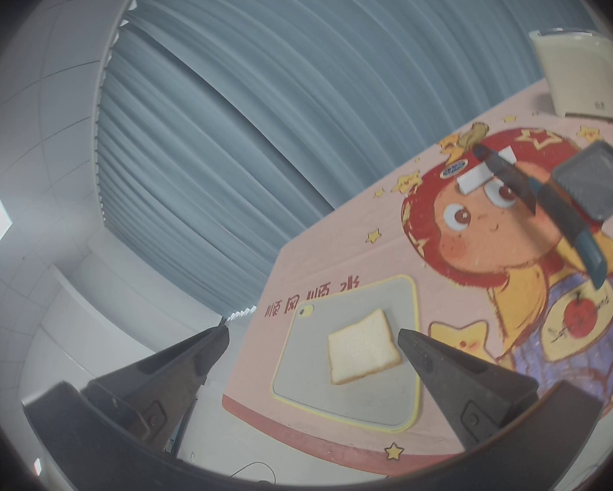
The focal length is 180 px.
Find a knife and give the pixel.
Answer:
[536, 198]

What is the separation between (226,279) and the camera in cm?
208.6

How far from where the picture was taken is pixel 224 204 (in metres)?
1.322

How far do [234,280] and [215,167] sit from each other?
4.453 feet

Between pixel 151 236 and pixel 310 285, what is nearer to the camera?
pixel 310 285

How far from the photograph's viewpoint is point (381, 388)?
0.529ft

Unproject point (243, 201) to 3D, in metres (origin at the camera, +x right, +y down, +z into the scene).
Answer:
(-0.462, -0.316, 1.264)

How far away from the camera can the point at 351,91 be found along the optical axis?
67.9cm

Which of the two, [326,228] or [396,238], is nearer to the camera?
[396,238]

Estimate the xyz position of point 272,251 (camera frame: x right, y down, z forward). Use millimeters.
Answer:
(-294, 54, 1575)

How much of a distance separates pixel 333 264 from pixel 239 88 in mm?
1041

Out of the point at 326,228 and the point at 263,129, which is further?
the point at 263,129

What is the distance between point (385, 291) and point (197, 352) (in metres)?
0.248

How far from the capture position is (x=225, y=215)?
4.584 ft

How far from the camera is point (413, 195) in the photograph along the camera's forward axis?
0.333 meters

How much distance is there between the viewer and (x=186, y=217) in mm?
1509

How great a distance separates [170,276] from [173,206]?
5.516 ft

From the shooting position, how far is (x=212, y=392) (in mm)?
1908
